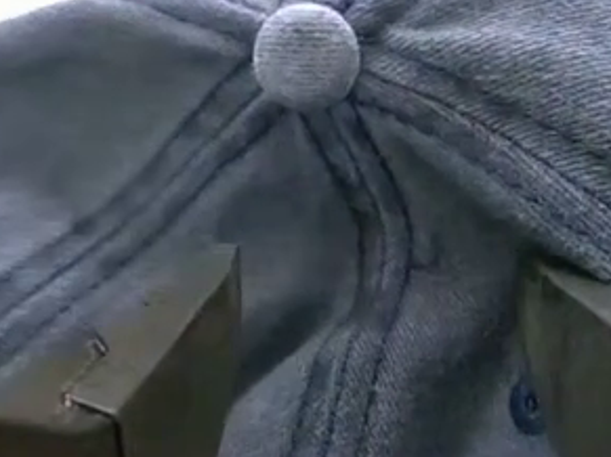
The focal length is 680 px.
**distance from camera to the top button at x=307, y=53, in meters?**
0.11

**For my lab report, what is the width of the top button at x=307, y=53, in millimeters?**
17

